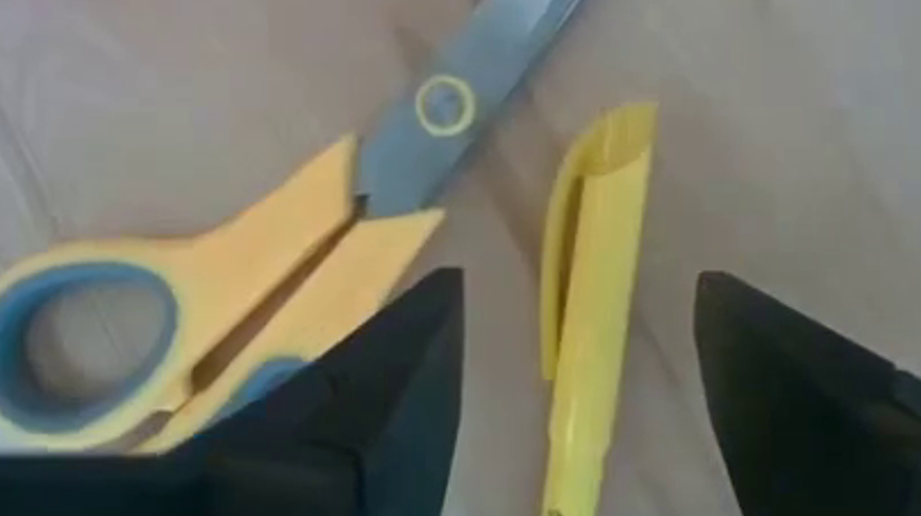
Question: How should I move — left/right, up/down — so the gripper aims at the yellow-handled scissors at (330, 235)?
A) 4.4 cm right, 0.1 cm up
B) 4.4 cm left, 0.1 cm up
Answer: B) 4.4 cm left, 0.1 cm up

Question: How far in front of the tool tip does the yellow-handled scissors at (330, 235) sit along the approach axis, ignoring sideways offset?
Answer: 2.8 cm.

